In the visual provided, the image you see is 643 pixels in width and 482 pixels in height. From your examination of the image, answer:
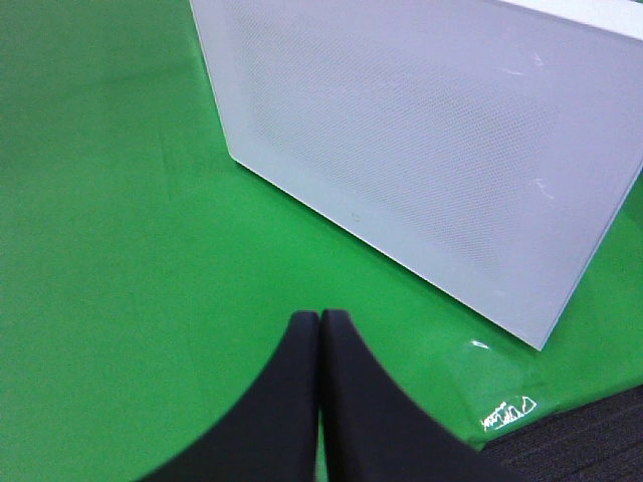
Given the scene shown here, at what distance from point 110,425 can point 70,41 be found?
1.974 ft

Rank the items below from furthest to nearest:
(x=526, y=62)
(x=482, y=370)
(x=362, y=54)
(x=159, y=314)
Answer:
(x=159, y=314) → (x=482, y=370) → (x=362, y=54) → (x=526, y=62)

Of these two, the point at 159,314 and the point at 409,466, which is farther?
the point at 159,314

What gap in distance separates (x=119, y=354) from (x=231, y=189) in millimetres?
192

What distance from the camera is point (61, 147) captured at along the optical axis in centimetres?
57.5

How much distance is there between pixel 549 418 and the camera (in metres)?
0.34

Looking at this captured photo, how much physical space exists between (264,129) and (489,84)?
0.774 feet

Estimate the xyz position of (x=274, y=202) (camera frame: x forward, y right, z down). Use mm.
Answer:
(491, -45, -17)

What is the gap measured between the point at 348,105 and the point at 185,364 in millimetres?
230

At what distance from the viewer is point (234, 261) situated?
44.6 centimetres

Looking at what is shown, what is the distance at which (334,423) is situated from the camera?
8.7 centimetres

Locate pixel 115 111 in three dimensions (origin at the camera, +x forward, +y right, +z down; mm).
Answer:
(613, -251, -132)

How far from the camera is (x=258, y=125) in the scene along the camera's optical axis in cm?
45.2

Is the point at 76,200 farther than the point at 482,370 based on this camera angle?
Yes

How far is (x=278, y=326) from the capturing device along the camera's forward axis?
398 millimetres

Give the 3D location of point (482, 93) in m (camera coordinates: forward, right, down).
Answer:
(0.264, 0.086, -0.066)

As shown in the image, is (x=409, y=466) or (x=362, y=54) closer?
(x=409, y=466)

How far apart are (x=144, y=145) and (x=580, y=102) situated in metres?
0.47

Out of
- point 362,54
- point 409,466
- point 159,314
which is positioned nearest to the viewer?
point 409,466

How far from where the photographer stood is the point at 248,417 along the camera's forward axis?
0.243 feet

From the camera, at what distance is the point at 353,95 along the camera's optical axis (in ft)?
1.11

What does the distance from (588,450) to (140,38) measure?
0.72 metres

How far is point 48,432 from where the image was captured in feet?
1.17
